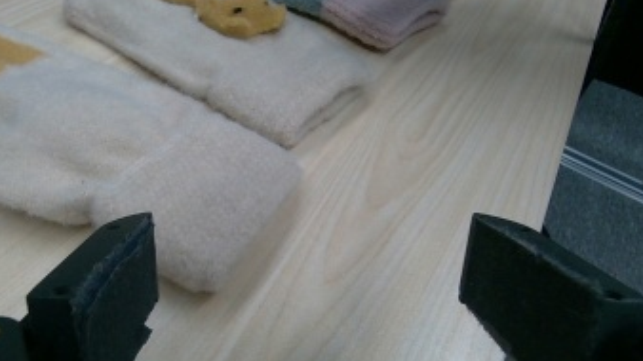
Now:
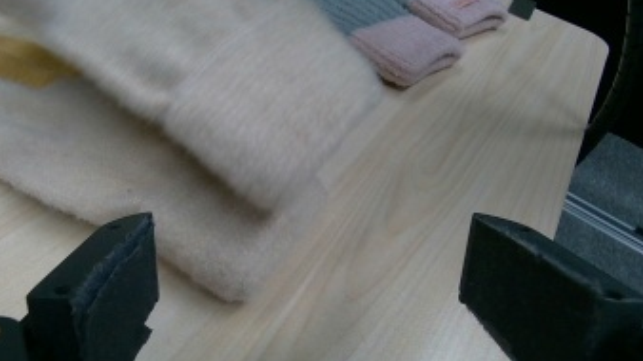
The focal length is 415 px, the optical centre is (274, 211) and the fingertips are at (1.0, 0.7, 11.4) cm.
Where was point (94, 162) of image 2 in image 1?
[46, 154]
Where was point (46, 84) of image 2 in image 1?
out of view
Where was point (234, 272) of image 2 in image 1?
[196, 261]
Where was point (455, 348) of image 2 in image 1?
[443, 325]
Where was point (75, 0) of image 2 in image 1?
out of view
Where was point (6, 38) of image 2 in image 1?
out of view
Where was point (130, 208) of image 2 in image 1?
[82, 200]
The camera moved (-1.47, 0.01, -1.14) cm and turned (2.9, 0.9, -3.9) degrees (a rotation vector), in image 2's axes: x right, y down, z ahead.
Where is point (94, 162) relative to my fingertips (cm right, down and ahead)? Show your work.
Same point in image 1: (46, 154)
Lens distortion: small
With the camera's turn undone = (46, 154) rotated by (-2.9, -0.9, 3.9) degrees = (43, 159)
Disparity in x = 43 - 94 = -51 px
Pixels from centre = 43 - 274 = -231 px
Depth = (focal length * move right - pixels from centre * move ahead) / disparity = (415 * (-1.47) - (-231) * (-1.14)) / (-51) = (-610.05 - 263.34) / (-51) = -873.39 / (-51) = 17.1 cm
Right of the camera = (x - centre x) * depth / focal length = (94 - 274) * 17.1 / 415 = -7.4 cm
Down from the camera = (y - centre y) * depth / focal length = (162 - 211) * 17.1 / 415 = -2.0 cm
From the fingertips = (right, down, depth) - fingertips = (-7.4, -2.0, 17.1) - (1.0, 0.7, 11.4) = (-8.4, -2.7, 5.7) cm
Between the fingers? no
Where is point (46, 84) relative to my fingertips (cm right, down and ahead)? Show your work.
Same point in image 1: out of view, so can't triangulate
Depth by eye ~ 20.1 cm
Right of the camera = (x - centre x) * depth / focal length = (46 - 274) * 20.1 / 415 = -11.0 cm
Down from the camera = (y - centre y) * depth / focal length = (84 - 211) * 20.1 / 415 = -6.2 cm
From the fingertips = (right, down, depth) - fingertips = (-11.0, -6.2, 20.1) - (1.0, 0.7, 11.4) = (-12.0, -6.9, 8.7) cm
Between the fingers? no
